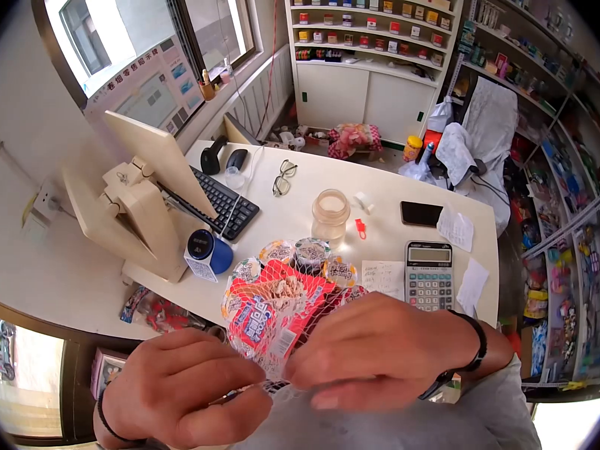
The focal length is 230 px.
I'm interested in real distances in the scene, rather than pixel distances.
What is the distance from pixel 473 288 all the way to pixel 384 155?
1916 millimetres

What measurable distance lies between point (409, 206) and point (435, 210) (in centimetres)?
9.2

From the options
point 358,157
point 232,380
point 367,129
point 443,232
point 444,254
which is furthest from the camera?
point 358,157

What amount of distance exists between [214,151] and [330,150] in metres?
1.373

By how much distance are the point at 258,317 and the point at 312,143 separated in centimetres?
206.9

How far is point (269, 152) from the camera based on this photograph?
80.0 centimetres

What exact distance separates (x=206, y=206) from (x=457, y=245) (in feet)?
2.280

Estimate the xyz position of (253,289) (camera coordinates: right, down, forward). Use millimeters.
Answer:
(-55, 77, 264)

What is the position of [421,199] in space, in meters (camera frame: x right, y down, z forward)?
(0.382, -0.083, 0.653)

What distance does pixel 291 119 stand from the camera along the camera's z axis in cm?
210.0

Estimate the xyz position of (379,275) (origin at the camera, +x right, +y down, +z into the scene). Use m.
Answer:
(0.201, 0.127, 0.552)

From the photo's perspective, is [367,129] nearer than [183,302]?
No

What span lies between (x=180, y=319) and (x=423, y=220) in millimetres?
1215

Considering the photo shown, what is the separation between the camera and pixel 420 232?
617mm

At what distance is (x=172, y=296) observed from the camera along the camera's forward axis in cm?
56.8

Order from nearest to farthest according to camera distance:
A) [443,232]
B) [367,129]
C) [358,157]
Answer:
[443,232]
[367,129]
[358,157]

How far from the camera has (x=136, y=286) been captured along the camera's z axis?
29.57 inches

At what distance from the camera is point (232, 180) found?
71.4 centimetres

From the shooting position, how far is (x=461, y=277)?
1.767ft

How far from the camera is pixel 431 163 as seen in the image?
6.098ft

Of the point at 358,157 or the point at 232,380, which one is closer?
the point at 232,380

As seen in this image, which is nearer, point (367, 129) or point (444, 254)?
point (444, 254)

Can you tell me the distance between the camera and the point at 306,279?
0.262 metres
